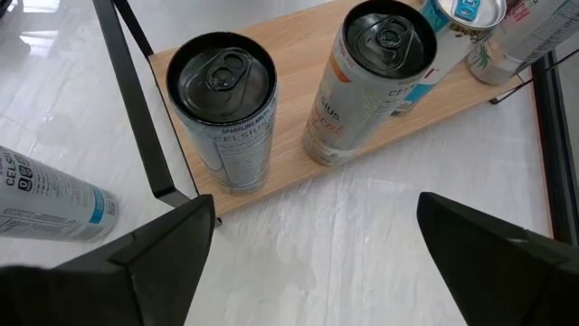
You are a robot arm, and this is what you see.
Input: Looking at the gripper, is the can at [55, 207] off to its left or its right?
Output: left
Input: Please say if the canned beverage at [222, 81] is on the left or right of the tool.
Output: left
Input: How far is the canned beverage at [222, 81] beyond where the jaws currently end, along the gripper axis? Use mm. A rough figure will do. Leave out the unit.
Output: 55
Input: wrist camera: gripper needs up or down to point at the canned beverage at [222, 81]?
Output: up
Input: Report the distance the can at [55, 207] lies ahead of the fingertips along the gripper's heading. Use mm. A rough figure will do. Leave out the unit.
Output: 93
